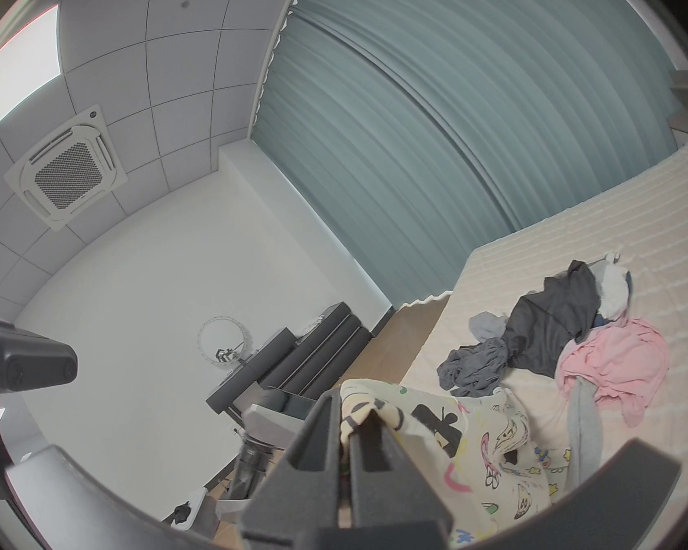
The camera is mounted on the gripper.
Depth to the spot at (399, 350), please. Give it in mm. From the viewpoint of this photo, the spot at (399, 350) is 1728 mm away.
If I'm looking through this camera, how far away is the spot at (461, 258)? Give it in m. The spot at (461, 258) appears at a camera distance of 1.587 m.
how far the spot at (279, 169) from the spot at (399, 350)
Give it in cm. Measured in 3D, the distance from the spot at (279, 169) to the spot at (399, 350) is 241.3 cm.
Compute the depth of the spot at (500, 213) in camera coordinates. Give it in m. Looking through the camera, the spot at (500, 213) is about 1.192 m away.
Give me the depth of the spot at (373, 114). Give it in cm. The spot at (373, 114) lies at roughly 134.0 cm from the camera.
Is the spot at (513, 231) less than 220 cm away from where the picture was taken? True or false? true
